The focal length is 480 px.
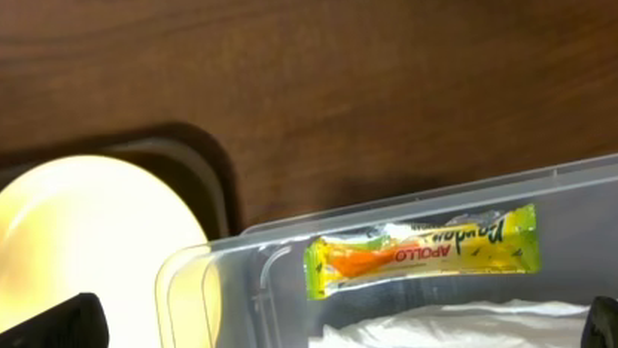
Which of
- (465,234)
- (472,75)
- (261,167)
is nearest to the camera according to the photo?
(465,234)

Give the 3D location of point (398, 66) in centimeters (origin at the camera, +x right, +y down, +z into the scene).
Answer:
(5.8, -7.0, 30.8)

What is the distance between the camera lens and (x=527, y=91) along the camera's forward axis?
0.953ft

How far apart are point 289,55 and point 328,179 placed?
3.43 inches

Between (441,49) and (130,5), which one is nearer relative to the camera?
(441,49)

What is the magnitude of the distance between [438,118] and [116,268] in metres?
0.24

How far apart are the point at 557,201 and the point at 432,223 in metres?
0.08

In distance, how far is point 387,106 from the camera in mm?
309

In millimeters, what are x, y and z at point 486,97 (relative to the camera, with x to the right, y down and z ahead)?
(112, -48, 296)

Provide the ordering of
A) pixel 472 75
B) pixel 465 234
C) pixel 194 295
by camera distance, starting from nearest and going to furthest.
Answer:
pixel 194 295 < pixel 465 234 < pixel 472 75

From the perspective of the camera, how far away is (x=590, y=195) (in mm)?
276

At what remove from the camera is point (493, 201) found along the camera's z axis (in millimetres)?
271

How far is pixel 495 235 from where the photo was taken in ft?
0.87

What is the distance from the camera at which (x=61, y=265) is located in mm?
344

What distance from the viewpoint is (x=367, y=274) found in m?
0.28

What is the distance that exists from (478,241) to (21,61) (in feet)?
1.13

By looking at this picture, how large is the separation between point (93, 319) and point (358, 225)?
18.0cm

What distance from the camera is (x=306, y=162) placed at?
0.32m

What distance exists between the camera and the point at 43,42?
36.3cm

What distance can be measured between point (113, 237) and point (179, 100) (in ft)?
0.34

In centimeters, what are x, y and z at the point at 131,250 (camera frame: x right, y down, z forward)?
(-11.9, 5.2, 33.5)

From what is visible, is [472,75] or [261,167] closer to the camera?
[472,75]
